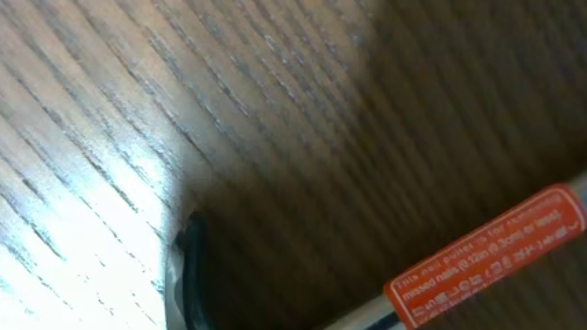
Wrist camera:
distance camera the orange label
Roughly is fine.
~8cm
